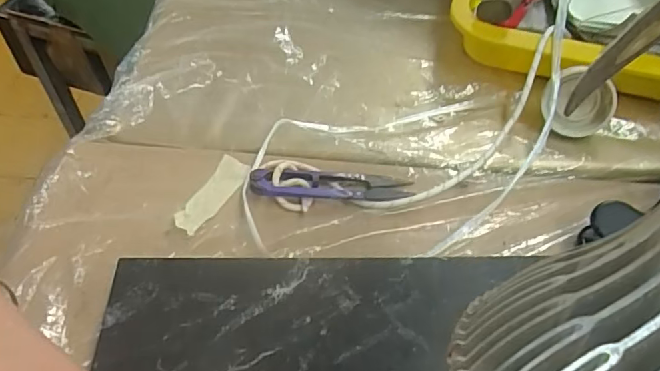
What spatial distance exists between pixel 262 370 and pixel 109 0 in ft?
2.047

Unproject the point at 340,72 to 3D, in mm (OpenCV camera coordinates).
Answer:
(8, -85, 403)

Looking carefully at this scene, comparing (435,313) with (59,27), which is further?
(59,27)

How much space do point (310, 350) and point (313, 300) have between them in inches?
1.03

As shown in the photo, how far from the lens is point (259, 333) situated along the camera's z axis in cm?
26.0

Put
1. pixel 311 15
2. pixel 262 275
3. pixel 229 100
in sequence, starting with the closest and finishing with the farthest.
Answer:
1. pixel 262 275
2. pixel 229 100
3. pixel 311 15

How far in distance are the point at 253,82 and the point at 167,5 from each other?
12.3cm

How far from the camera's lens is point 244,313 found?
0.877 feet

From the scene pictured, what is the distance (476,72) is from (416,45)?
5.2 cm

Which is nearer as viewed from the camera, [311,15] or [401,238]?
[401,238]

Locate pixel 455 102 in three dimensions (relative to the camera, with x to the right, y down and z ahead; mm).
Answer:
(88, -59, 379)

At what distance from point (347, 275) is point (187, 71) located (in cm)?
21.0

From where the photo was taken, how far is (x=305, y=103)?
0.385m

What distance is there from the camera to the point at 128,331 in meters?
0.261

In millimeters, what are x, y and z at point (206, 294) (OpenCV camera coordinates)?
(-63, 55, 273)

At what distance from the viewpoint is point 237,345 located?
0.842ft

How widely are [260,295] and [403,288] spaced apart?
0.239 ft

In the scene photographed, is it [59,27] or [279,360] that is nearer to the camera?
[279,360]

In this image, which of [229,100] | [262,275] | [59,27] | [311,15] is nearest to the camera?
[262,275]

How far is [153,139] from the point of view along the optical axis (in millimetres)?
363

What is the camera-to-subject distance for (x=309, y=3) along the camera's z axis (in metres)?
0.446

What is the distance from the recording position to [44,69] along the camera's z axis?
0.913 metres

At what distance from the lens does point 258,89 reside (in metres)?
0.391
